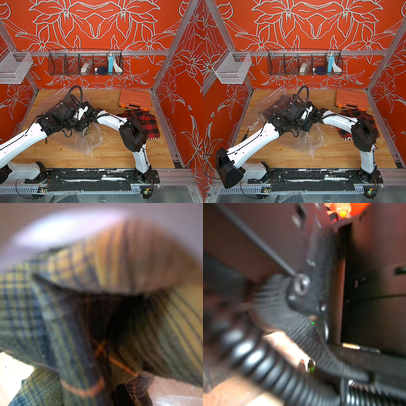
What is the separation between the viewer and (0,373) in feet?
0.805

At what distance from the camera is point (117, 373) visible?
6.8 centimetres

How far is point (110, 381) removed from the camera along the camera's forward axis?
0.070 meters

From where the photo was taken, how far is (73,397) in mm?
52

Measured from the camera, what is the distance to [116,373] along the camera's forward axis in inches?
2.69

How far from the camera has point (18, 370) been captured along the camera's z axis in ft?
0.761

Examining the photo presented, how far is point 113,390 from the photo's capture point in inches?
2.60

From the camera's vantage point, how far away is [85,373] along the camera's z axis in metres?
0.052
